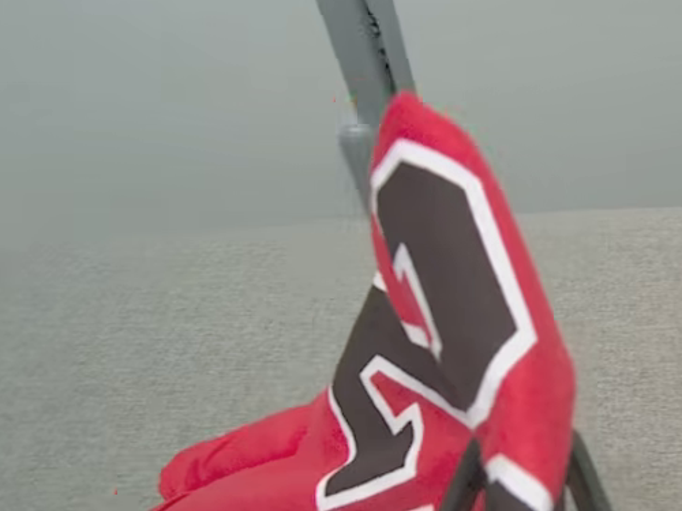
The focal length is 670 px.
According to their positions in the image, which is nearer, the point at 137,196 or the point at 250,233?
the point at 250,233

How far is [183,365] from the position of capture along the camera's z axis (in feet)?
1.064

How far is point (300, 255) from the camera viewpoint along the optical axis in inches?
14.79

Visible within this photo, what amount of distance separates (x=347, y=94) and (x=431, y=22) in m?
0.110

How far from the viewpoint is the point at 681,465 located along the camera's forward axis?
0.211 m

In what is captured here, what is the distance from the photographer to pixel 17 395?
34.2 cm

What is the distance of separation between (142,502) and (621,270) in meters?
0.226

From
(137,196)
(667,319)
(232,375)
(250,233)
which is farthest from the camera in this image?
(137,196)

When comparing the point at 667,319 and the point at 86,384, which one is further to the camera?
the point at 86,384

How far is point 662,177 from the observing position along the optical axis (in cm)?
62.9

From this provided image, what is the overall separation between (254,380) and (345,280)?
0.073 meters

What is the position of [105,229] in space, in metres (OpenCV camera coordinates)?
(-0.262, -0.023, 0.875)

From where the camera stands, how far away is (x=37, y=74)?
0.754 m

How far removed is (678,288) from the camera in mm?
279

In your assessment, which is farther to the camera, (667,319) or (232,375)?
(232,375)

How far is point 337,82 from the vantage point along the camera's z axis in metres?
0.670

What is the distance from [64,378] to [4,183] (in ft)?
1.947

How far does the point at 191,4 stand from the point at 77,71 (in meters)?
0.148

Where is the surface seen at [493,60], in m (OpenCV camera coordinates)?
(0.132, -0.169, 0.610)

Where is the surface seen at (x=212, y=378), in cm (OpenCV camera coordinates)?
(-5.6, 5.5, 31.3)

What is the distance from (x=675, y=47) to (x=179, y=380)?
47.7cm

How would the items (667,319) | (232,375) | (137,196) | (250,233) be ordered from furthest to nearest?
(137,196), (250,233), (232,375), (667,319)

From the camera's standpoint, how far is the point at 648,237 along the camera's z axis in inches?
12.51
